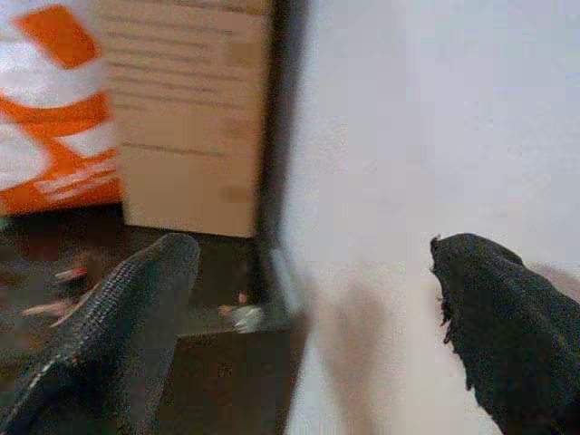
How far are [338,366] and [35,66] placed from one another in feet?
1.373

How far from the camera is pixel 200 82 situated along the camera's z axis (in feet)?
1.197

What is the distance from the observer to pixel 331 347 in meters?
0.340

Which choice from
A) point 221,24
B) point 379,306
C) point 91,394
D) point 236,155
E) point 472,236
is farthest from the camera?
point 236,155

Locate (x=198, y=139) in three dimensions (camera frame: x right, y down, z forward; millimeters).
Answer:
(-100, -81, 400)

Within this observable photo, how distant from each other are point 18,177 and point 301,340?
377mm

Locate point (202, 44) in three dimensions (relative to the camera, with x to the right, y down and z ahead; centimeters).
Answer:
(-8.3, -15.9, 34.6)

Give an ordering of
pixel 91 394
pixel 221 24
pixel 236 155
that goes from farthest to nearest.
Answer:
pixel 236 155 → pixel 221 24 → pixel 91 394

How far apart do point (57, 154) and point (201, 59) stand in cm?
21.3

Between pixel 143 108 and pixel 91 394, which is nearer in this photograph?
pixel 91 394

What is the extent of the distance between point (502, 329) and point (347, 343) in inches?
9.57

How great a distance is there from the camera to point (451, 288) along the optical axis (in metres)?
0.092

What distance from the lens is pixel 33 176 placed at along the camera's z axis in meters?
0.430

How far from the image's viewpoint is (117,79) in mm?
373

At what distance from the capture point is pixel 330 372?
1.136 ft

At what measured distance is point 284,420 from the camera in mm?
506

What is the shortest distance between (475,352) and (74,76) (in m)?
0.445

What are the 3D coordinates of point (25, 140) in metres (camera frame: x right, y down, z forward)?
(-0.294, -0.081, 0.408)

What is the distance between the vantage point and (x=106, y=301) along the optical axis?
63mm

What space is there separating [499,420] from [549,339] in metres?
0.024

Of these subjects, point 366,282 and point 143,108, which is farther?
point 143,108

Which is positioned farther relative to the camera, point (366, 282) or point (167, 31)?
point (167, 31)

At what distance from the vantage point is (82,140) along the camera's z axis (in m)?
0.425
